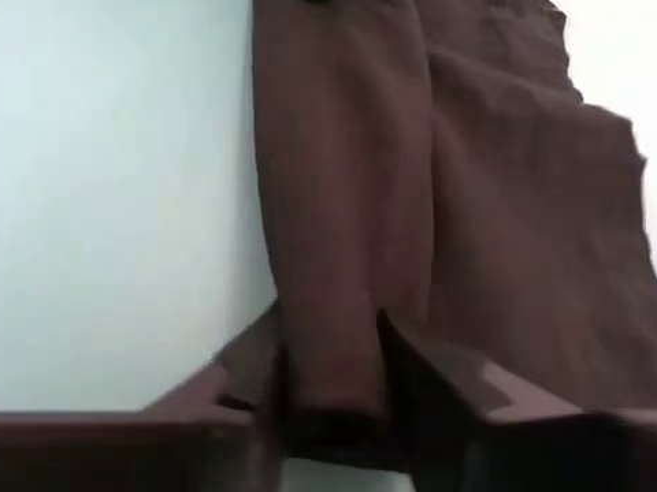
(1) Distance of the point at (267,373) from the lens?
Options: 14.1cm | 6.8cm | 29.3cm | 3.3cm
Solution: 6.8cm
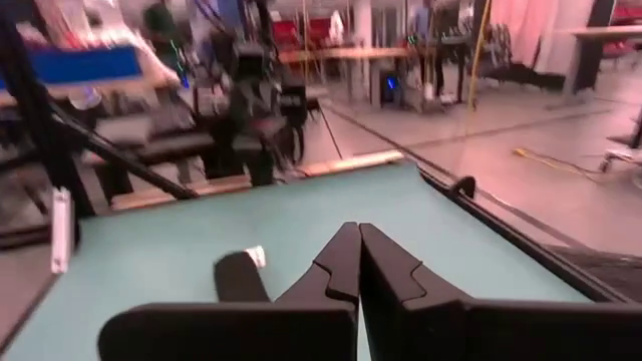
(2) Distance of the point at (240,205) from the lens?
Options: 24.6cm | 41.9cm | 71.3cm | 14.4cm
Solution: 71.3cm
